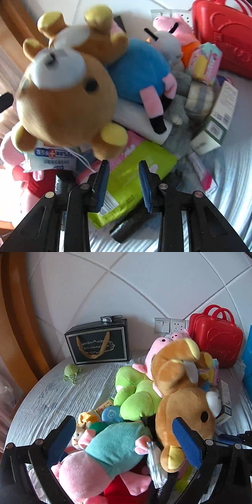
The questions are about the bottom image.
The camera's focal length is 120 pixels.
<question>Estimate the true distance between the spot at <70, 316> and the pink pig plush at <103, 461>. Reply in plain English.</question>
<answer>About 62.6 centimeters apart.</answer>
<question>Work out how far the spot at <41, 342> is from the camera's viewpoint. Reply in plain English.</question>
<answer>It's 53.0 centimeters away.</answer>
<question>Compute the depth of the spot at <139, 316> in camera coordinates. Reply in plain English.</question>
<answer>Estimated at 50.8 centimeters.</answer>
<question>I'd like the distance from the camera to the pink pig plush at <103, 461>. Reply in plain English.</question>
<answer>Its depth is about 12.9 centimeters.</answer>
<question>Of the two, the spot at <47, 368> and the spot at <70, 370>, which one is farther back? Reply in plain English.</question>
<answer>The spot at <47, 368> is the more distant one.</answer>
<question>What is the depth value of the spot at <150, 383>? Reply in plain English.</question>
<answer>Close to 26.1 centimeters.</answer>
